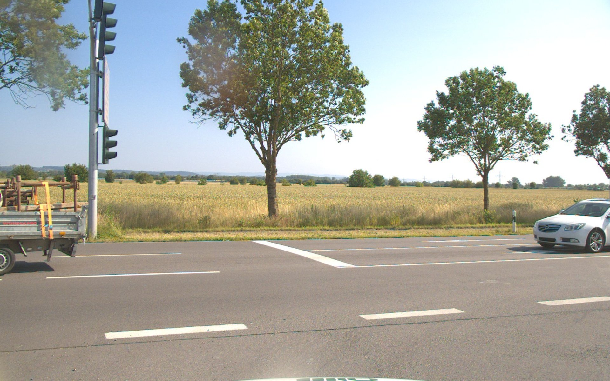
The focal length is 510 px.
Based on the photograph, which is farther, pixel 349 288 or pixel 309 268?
pixel 309 268

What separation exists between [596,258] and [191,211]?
850 inches

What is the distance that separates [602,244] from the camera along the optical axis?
14858mm

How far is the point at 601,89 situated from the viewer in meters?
38.6

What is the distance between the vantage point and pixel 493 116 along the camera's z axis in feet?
117

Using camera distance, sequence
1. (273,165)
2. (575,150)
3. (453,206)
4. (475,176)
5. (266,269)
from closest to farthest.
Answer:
(266,269)
(273,165)
(475,176)
(453,206)
(575,150)

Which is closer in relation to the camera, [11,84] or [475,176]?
[11,84]

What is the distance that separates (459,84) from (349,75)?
31.5 feet

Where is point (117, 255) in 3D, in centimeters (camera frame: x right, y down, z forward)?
(-462, 155, 1231)

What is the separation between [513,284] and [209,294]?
5.35 metres

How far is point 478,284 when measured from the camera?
905 cm

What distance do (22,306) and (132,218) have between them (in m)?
19.6

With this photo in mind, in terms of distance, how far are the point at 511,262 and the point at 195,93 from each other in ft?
60.8

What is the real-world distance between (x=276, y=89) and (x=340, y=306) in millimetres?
20010

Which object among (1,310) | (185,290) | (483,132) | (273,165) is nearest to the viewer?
(1,310)

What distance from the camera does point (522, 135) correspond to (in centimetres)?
3076

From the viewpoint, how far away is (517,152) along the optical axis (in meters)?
32.8

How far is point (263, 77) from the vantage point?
89.6ft

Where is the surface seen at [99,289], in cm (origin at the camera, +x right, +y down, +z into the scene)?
(-324, 151, 792)

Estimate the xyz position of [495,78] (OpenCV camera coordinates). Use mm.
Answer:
(11602, -6489, 32088)

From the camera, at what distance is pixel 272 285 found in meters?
8.46

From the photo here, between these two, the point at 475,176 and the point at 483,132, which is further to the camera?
the point at 475,176

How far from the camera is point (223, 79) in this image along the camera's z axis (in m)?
25.5
